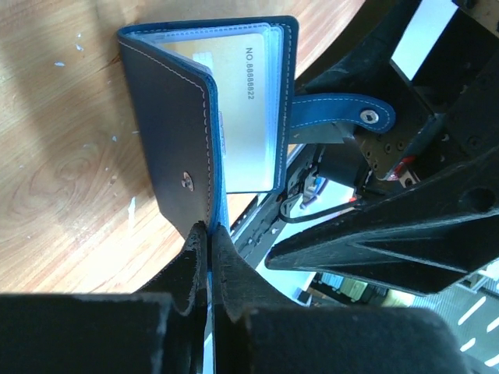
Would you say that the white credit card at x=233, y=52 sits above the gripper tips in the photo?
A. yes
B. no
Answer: A
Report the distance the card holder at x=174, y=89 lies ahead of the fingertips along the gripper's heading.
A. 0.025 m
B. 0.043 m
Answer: A
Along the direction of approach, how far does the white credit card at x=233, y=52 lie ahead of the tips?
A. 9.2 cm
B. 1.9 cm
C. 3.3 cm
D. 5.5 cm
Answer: D
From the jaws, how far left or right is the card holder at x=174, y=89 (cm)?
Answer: left by 1.3 cm
